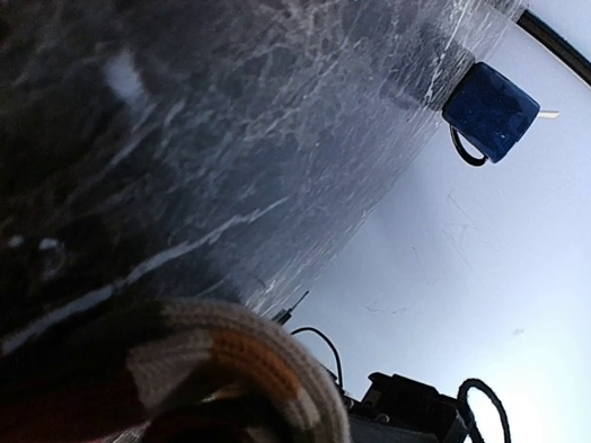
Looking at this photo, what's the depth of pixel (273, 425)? about 6.8 cm
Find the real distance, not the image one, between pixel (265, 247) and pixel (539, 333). about 76.5 cm
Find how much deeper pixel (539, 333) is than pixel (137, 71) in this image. about 63.3 cm
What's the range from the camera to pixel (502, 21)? about 33.1 cm
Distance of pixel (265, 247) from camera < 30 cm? yes
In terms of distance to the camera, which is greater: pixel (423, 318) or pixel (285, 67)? pixel (423, 318)
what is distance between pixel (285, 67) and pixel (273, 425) about 6.6 cm
